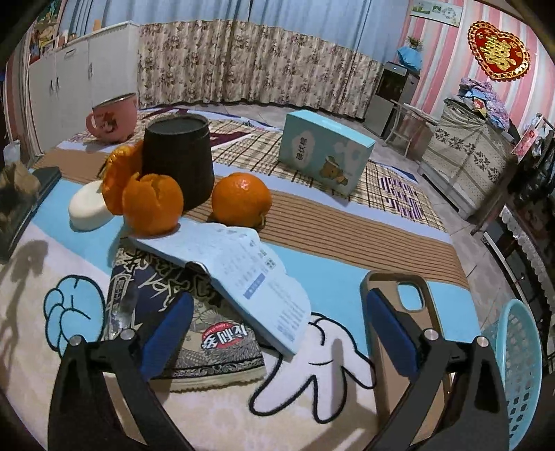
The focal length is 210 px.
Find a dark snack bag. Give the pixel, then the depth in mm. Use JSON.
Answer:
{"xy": [208, 333], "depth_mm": 102}

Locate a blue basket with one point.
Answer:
(524, 368)

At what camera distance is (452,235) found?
114.8cm

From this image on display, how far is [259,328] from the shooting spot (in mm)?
106

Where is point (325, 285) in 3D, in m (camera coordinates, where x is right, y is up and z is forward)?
(0.036, -0.044, 0.155)

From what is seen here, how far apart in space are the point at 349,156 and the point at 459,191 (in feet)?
6.269

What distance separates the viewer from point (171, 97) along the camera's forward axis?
1.659 meters

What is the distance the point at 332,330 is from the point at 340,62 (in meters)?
2.758

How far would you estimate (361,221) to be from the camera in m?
0.219

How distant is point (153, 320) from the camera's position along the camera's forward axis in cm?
7.0

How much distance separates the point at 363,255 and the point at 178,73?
226.3 centimetres

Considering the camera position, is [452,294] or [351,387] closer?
[351,387]

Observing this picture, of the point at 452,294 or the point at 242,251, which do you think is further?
the point at 452,294

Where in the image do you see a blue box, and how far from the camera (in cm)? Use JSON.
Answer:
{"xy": [323, 160], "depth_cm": 24.0}

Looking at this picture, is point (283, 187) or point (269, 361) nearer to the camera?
point (269, 361)

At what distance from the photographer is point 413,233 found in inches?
8.80

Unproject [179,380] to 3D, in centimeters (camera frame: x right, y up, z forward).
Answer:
(-5.2, -8.1, 8.3)

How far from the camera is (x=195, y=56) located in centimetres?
143.5

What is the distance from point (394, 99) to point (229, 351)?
2.827m

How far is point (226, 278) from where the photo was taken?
108 millimetres
